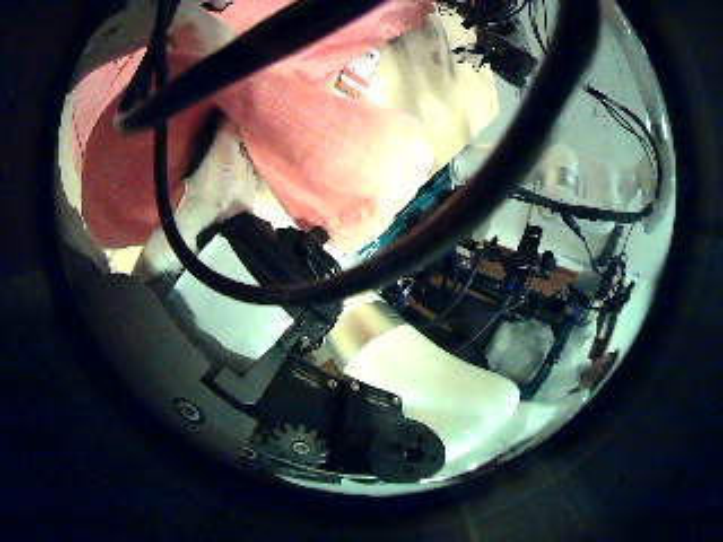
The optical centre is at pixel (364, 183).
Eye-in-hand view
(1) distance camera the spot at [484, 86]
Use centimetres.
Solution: 43.2 centimetres.
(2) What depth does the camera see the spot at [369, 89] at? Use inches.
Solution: 8.3 inches.
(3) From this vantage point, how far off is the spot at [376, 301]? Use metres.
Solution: 0.190 metres.
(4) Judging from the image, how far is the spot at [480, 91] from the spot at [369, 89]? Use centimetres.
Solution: 42.5 centimetres.
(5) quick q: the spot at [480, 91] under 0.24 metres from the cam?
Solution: No.
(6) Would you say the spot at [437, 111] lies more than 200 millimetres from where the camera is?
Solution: Yes.
